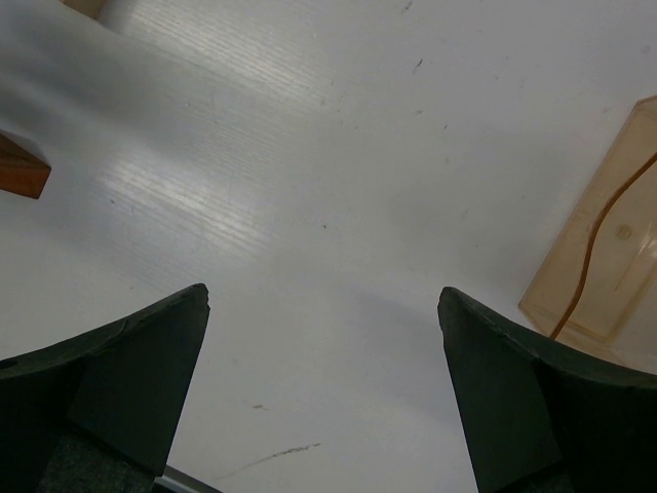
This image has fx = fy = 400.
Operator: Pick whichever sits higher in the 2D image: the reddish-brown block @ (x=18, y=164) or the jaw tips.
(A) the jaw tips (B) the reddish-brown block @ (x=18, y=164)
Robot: B
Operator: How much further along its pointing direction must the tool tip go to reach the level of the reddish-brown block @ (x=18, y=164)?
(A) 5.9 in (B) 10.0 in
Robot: A
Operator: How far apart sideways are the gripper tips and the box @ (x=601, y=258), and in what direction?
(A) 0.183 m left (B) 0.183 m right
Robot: B
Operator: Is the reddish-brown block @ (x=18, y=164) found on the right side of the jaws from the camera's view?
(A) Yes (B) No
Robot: B
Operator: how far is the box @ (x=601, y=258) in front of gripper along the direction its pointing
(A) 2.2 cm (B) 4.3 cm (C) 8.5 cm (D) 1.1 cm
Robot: C
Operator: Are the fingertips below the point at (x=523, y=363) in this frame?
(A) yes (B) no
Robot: B
